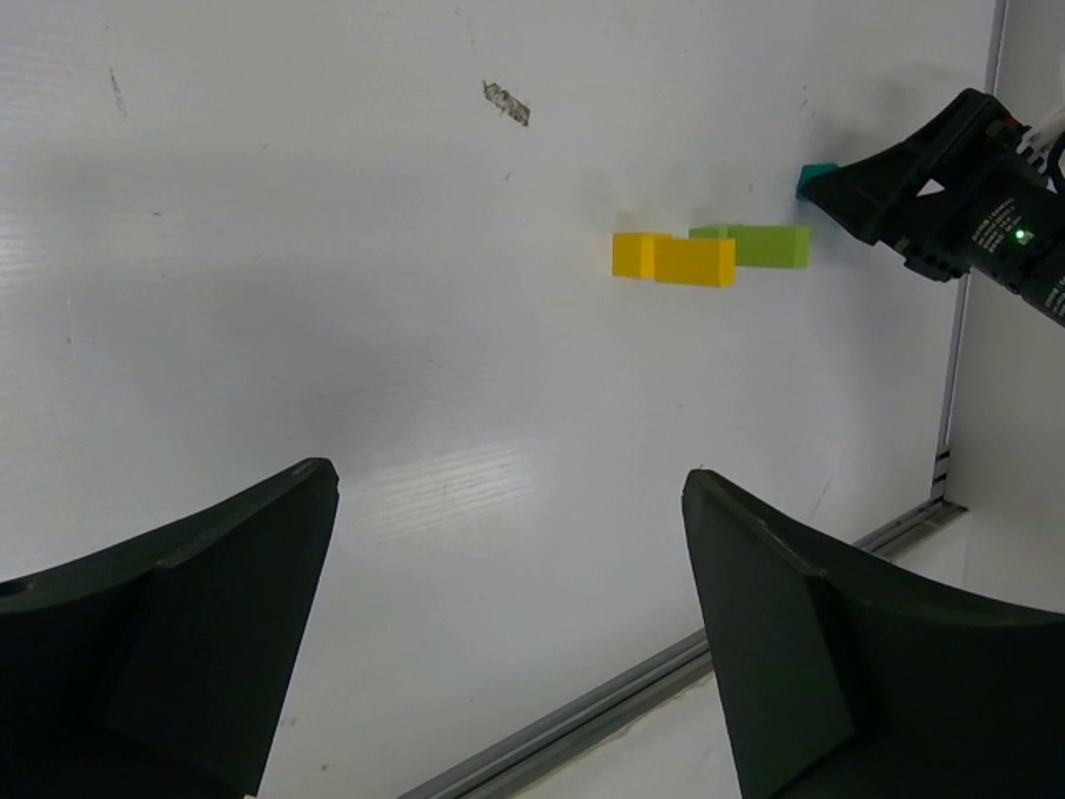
(1) Planning a pinch grasp: is the yellow block at pixel (693, 262) narrower than the 10 mm finger gap? Return a boolean.
Solution: false
(2) Estimate how far from the lens the green block at pixel (762, 245) is.
Solution: 396 mm
(3) Estimate the distance between the camera and the small dark scrap at pixel (496, 95).
Solution: 331 mm
